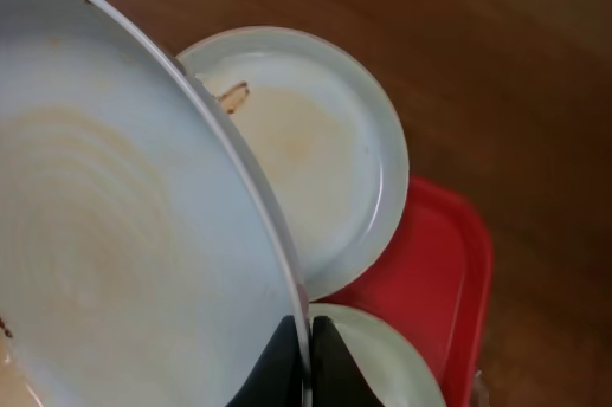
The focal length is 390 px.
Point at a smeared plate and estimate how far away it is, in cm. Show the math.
Position in the image: (304, 101)
Endpoints: (255, 27), (379, 254)
Span in pixels = sqrt((379 - 255)^2 + (254 - 27)^2) = 259 px
True span ≈ 17.4 cm
Distance from the camera = focal length * true span / span in pixels = 390 * 17.4 / 259 = 26.2 cm
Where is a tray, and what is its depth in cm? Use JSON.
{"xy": [423, 289], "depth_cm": 28.9}
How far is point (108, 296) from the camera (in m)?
0.123
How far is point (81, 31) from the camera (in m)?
0.101
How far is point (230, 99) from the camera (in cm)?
26.5
